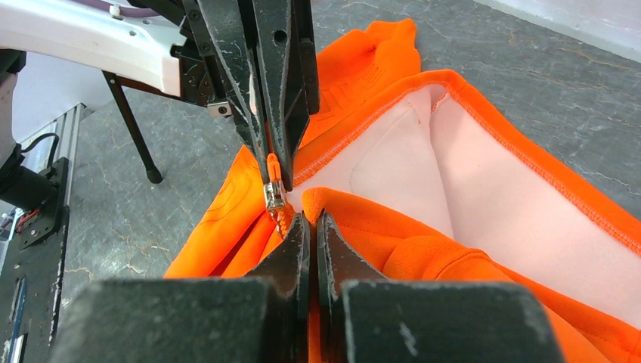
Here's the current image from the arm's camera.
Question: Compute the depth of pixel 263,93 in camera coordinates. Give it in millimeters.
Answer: 175 mm

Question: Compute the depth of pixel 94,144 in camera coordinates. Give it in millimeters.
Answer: 641 mm

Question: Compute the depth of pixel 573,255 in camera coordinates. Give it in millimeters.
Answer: 246 mm

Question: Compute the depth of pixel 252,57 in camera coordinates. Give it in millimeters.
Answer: 174 mm

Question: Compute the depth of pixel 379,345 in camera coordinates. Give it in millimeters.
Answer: 30 mm

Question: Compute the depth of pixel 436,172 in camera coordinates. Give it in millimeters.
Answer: 309 mm

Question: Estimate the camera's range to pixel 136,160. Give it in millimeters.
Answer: 553 mm

